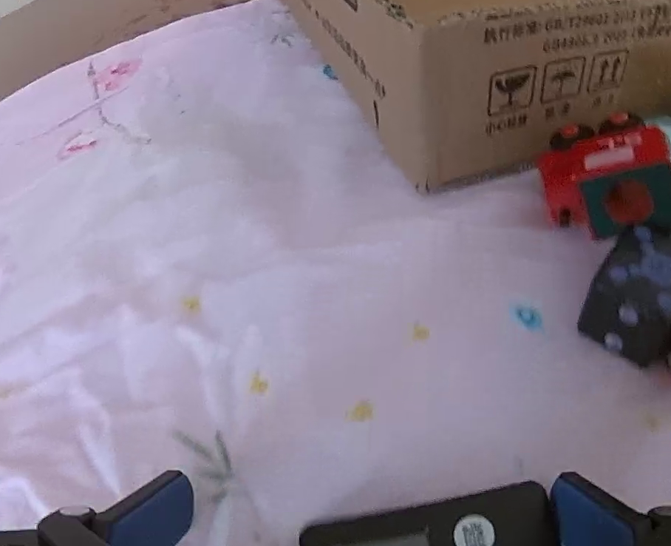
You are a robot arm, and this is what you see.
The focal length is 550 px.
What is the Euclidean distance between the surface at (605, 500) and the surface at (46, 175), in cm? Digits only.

28.6

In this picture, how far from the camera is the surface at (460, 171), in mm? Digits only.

210

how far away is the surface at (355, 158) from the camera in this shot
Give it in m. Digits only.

0.234

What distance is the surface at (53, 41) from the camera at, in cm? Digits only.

40.5

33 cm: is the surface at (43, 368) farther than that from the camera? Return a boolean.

false

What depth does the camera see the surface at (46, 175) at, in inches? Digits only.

10.3

